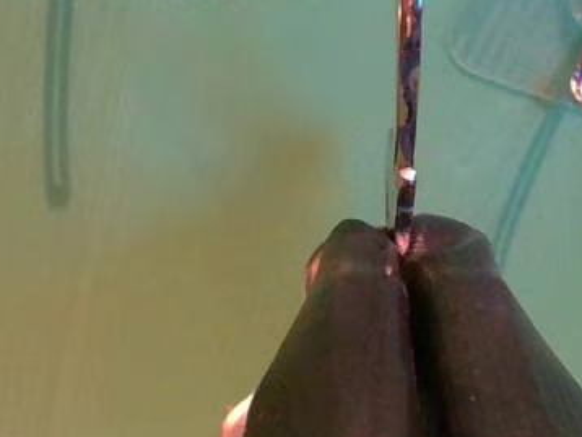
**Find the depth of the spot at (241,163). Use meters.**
0.128 m

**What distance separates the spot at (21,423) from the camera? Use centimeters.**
17.6 cm

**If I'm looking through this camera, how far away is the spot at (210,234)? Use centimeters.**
13.9 cm

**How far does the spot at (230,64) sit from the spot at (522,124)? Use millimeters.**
56 mm

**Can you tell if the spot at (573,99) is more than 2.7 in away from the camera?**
yes

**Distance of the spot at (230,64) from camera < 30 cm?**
yes

